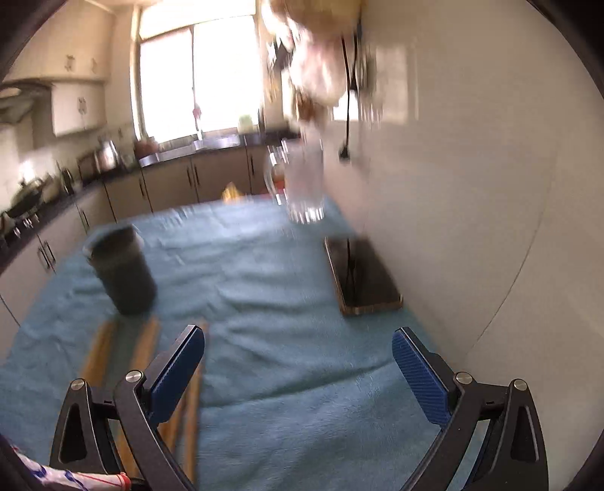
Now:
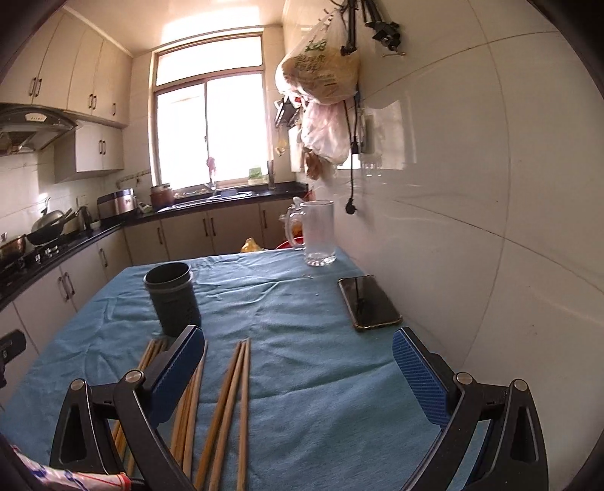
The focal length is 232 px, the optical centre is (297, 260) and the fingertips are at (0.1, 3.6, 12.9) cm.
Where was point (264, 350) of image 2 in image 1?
[223, 337]
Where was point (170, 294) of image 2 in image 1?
[118, 266]
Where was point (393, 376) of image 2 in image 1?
[386, 389]
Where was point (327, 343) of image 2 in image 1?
[304, 330]
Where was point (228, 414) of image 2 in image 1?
[175, 428]
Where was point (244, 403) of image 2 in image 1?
[193, 413]
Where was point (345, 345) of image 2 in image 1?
[327, 336]
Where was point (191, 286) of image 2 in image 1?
[141, 254]
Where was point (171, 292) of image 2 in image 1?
[119, 263]
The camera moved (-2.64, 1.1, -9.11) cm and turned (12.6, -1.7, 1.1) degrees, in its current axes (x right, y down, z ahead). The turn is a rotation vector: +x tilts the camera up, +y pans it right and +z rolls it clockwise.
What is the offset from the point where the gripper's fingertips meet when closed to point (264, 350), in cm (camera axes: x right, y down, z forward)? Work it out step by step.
Match in image 1: (223, 337)
Lens distortion: small
Corrected for the turn = (223, 337) rotated by (-12.6, 1.7, -1.1) degrees = (225, 400)
Parallax in y = 400 - 350 = 50 px
Pixels from centre = 400 - 260 = 140 px
Depth = (focal length * move down - pixels from centre * move ahead) / parallax = (232 * 1.1 - 140 * (-9.11)) / 50 = (255.2 - (-1275.4)) / 50 = 1530.6 / 50 = 30.6 cm
Right of the camera: about -4.6 cm
Down from the camera: about 12.5 cm
From the fingertips = (right, down, depth) - fingertips = (-4.6, 12.5, 30.6) - (0.1, 3.6, 12.9) = (-4.7, 8.9, 17.7) cm
Between the fingers? no
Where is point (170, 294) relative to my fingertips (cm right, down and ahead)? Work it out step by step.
Match in image 1: (118, 266)
Lens distortion: too large to triangulate
Depth by eye: about 30.0 cm
Right of the camera: about -18.7 cm
Down from the camera: about 4.9 cm
From the fingertips = (right, down, depth) - fingertips = (-18.7, 4.9, 30.0) - (0.1, 3.6, 12.9) = (-18.8, 1.3, 17.1) cm
Between the fingers? no
